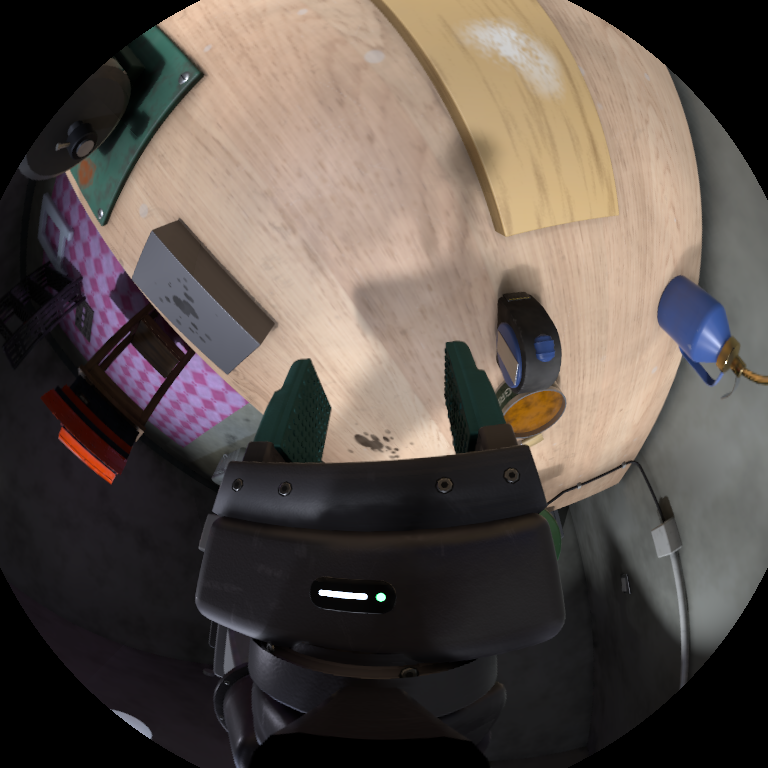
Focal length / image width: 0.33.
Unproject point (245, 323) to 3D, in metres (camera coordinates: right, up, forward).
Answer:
(-0.111, 0.049, 0.182)

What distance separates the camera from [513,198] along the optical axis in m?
0.119

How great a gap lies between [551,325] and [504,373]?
0.202 ft

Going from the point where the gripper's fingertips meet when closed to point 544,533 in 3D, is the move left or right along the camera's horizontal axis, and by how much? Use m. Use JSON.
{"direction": "right", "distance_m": 0.038}

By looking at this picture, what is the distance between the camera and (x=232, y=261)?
0.172 meters

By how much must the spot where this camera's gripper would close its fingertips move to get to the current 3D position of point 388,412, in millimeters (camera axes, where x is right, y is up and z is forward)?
(6, -36, 163)

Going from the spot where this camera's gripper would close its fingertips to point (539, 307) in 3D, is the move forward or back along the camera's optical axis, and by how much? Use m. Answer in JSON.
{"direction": "forward", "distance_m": 0.033}

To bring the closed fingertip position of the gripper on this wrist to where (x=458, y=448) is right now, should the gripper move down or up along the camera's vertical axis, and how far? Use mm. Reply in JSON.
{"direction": "down", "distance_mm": 30}

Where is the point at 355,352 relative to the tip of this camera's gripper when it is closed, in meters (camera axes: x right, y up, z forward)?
(-0.025, 0.027, 0.105)

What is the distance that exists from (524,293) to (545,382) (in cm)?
7.6

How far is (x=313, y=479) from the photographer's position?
0.215ft

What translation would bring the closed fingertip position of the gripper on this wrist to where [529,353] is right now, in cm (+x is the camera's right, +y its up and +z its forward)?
(10.0, 1.8, 2.3)

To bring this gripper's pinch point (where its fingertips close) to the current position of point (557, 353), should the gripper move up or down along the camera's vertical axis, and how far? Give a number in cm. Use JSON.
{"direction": "up", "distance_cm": 1.9}

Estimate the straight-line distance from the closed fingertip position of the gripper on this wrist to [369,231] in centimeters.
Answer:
11.1

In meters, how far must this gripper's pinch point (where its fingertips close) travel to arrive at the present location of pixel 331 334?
0.111

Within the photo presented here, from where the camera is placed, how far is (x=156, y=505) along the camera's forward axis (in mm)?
1993

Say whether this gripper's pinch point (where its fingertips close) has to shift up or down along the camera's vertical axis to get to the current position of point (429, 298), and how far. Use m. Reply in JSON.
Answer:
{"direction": "up", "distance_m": 0.066}

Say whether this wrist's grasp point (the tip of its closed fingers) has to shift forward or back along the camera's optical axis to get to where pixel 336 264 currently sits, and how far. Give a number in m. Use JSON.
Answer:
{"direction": "forward", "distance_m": 0.048}

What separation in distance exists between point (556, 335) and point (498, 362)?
78mm

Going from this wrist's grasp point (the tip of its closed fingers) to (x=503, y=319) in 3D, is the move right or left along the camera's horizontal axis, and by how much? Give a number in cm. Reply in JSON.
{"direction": "right", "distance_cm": 9.7}
